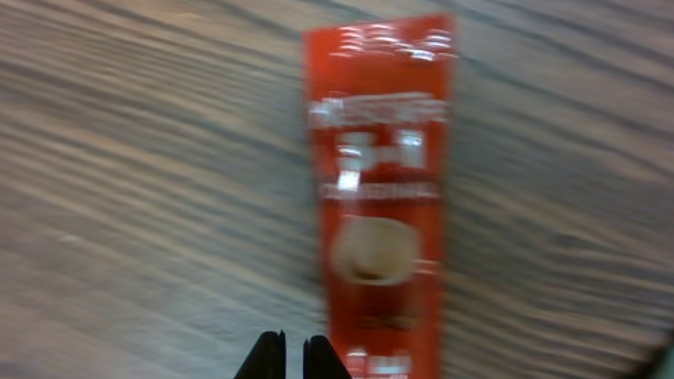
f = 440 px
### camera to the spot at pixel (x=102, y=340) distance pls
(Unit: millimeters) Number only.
126

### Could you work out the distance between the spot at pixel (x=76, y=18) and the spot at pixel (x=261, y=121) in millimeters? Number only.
58

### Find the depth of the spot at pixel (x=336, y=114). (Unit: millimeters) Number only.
105

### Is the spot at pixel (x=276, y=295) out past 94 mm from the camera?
yes

